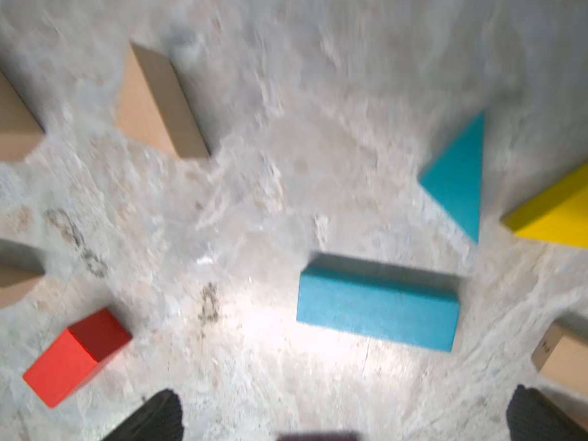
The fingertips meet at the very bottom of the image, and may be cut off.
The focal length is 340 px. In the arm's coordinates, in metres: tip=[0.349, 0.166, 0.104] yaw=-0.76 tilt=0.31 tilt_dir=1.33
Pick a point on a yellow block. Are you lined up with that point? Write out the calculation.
Yellow block: pixel (574, 216)
Going straight down, the gripper lands at: (370, 303)
Gap right in the picture: about 0.090 m
Gap up in the picture: about 0.050 m
Picture right, in the arm's axes = (cos(yaw), sin(yaw)) = (cos(-0.76), sin(-0.76)) = (0.725, -0.689)
Picture up, in the arm's axes = (-sin(yaw), cos(yaw)) = (0.689, 0.725)
Move = gap right * picture right + gap up * picture up = 0.090 * (0.725, -0.689) + 0.050 * (0.689, 0.725) = (0.100, -0.026) m
Goal = tip + move = (0.349, 0.166) + (0.100, -0.026) = (0.449, 0.140) m
Distance to move = sqrt(0.100^2 + (-0.026)^2) = 0.103 m
Lined up (within 0.02 m)? 0.103 >= 0.02, so no
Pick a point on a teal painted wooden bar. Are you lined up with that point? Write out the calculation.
Teal painted wooden bar: pixel (361, 305)
Going straight down, the gripper lands at: (370, 303)
Gap right in the picture: about -0.005 m
Gap up in the picture: about -0.002 m
Picture right, in the arm's axes = (cos(yaw), sin(yaw)) = (cos(-0.76), sin(-0.76)) = (0.725, -0.689)
Picture up, in the arm's axes = (-sin(yaw), cos(yaw)) = (0.689, 0.725)
Move = gap right * picture right + gap up * picture up = -0.005 * (0.725, -0.689) + (-0.002) * (0.689, 0.725) = (-0.005, 0.002) m
Goal = tip + move = (0.349, 0.166) + (-0.005, 0.002) = (0.344, 0.168) m
Distance to move = sqrt((-0.005)^2 + 0.002^2) = 0.005 m
Lined up (within 0.02 m)? 0.005 < 0.02, so yes
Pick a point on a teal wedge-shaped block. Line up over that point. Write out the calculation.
Teal wedge-shaped block: pixel (451, 180)
Going straight down, the gripper lands at: (370, 303)
Gap right in the picture: about 0.037 m
Gap up in the picture: about 0.064 m
Picture right, in the arm's axes = (cos(yaw), sin(yaw)) = (cos(-0.76), sin(-0.76)) = (0.725, -0.689)
Picture up, in the arm's axes = (-sin(yaw), cos(yaw)) = (0.689, 0.725)
Move = gap right * picture right + gap up * picture up = 0.037 * (0.725, -0.689) + 0.064 * (0.689, 0.725) = (0.071, 0.021) m
Goal = tip + move = (0.349, 0.166) + (0.071, 0.021) = (0.420, 0.187) m
Distance to move = sqrt(0.071^2 + 0.021^2) = 0.074 m
Lined up before the move (within 0.02 m)? 0.074 >= 0.02, so no
